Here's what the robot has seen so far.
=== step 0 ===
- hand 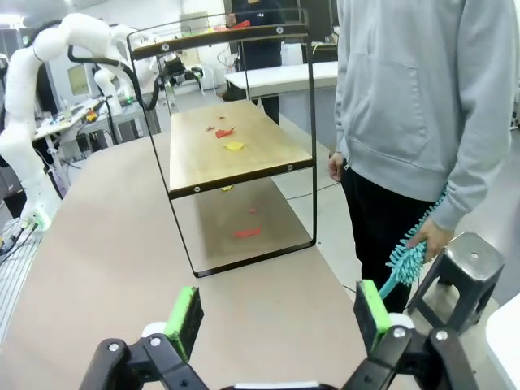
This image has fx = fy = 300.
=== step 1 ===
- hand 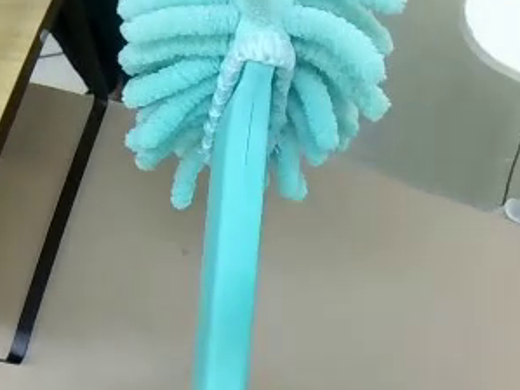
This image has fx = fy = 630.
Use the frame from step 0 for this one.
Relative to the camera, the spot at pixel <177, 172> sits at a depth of 41.9 cm.
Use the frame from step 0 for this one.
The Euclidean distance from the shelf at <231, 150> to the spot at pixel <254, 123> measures 11.5 cm.
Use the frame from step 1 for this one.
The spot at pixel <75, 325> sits 42.4 cm from the camera.
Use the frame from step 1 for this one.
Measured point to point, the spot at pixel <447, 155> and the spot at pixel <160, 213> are 103.6 cm apart.
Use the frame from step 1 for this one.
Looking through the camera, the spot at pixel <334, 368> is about 41.9 cm away.
